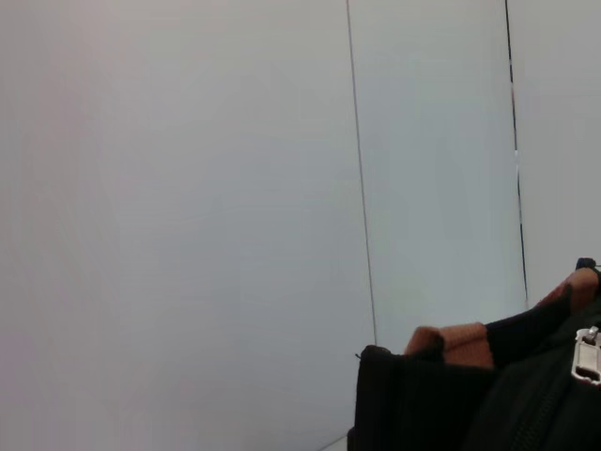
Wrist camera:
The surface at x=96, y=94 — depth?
40.1 centimeters

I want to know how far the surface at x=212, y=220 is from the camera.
47.2 centimeters

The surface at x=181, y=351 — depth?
45.3 centimeters

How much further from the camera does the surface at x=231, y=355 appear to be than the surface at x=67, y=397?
9.8 centimeters

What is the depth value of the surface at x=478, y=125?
82.0 centimeters

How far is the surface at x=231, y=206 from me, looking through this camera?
48.6 centimeters

